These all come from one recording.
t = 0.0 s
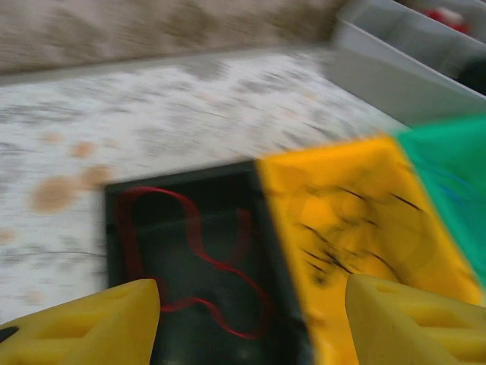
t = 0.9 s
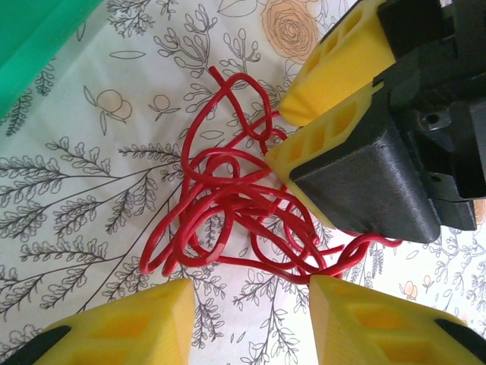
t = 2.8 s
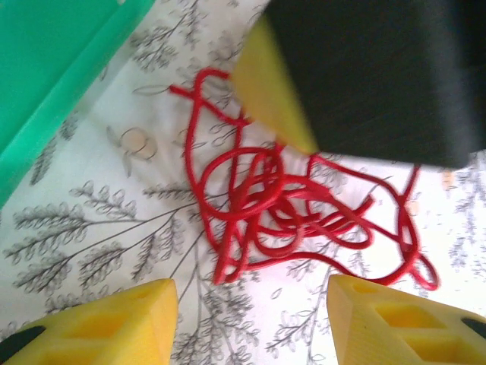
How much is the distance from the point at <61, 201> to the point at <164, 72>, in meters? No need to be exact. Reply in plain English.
Between the point at <61, 201> and the point at <164, 72>, the distance is 0.06 m.
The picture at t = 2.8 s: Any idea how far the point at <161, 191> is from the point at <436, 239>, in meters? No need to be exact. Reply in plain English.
In the real scene, the point at <161, 191> and the point at <436, 239> are separated by 0.16 m, point to point.
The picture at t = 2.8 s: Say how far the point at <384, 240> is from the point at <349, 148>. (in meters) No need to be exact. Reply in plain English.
The point at <384, 240> and the point at <349, 148> are 0.10 m apart.
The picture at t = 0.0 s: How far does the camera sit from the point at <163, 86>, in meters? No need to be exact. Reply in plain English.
The range from the camera to the point at <163, 86> is 0.36 m.
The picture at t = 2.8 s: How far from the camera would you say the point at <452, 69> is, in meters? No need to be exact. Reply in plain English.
From the look of it, the point at <452, 69> is 0.05 m from the camera.
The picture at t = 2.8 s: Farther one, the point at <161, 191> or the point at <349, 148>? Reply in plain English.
Comparing how far the point at <161, 191> and the point at <349, 148> are from the camera, the farther is the point at <161, 191>.
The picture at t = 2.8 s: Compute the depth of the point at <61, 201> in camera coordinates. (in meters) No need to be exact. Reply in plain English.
Looking through the camera, the point at <61, 201> is about 0.10 m away.
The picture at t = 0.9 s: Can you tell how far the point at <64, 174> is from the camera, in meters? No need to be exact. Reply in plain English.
The z-distance from the camera to the point at <64, 174> is 0.11 m.
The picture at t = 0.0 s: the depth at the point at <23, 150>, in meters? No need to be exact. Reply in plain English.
The scene depth at the point at <23, 150> is 0.31 m.
